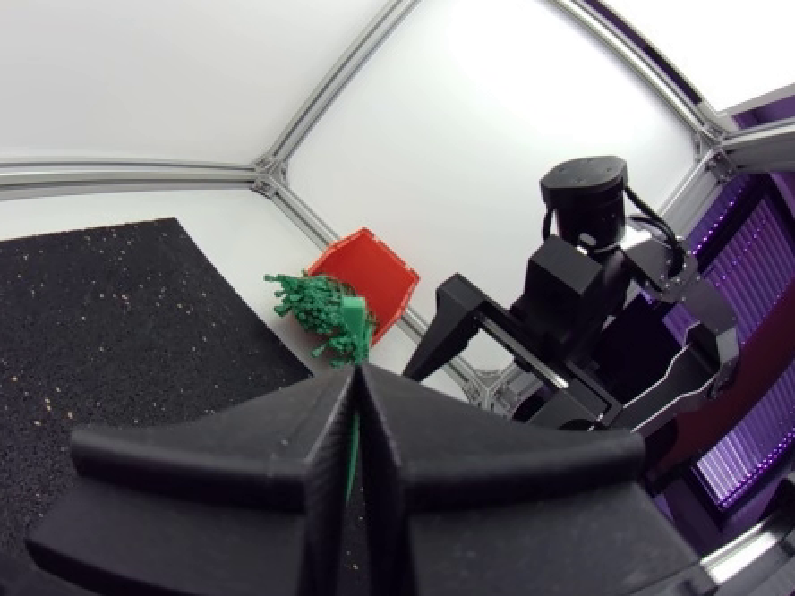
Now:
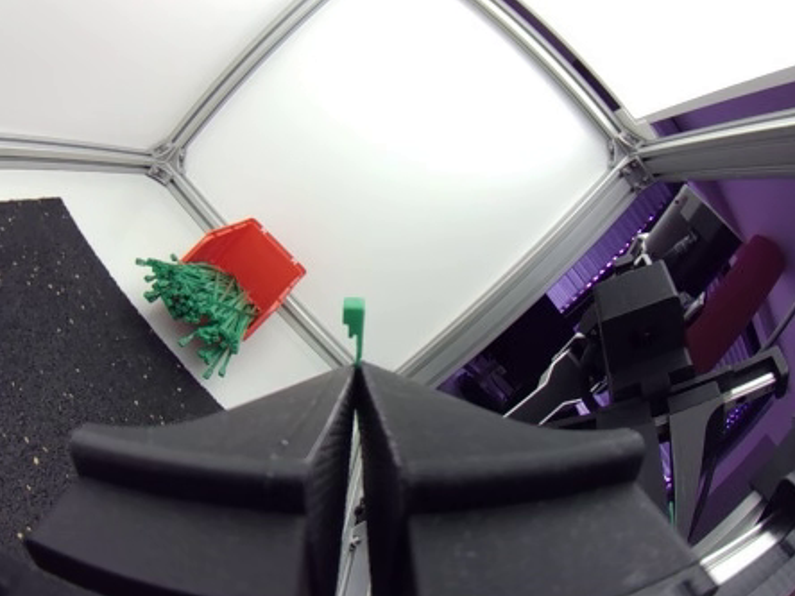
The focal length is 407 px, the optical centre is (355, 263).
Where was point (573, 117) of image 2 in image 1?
[660, 112]
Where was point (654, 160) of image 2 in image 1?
[737, 152]
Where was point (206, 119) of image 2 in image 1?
[306, 132]
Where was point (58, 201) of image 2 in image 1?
[173, 221]
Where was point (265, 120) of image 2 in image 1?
[366, 131]
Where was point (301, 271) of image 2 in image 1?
[415, 277]
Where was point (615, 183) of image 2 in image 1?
[702, 176]
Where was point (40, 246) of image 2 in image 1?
[163, 267]
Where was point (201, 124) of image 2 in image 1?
[301, 137]
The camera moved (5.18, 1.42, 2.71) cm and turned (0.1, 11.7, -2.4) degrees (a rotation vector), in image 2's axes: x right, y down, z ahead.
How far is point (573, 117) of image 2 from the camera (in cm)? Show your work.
Same point in image 1: (660, 112)
Lens distortion: too large to triangulate
Estimated depth: about 71.3 cm
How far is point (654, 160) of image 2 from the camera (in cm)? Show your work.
Same point in image 1: (737, 152)
Lens distortion: too large to triangulate
Estimated depth: about 59.8 cm
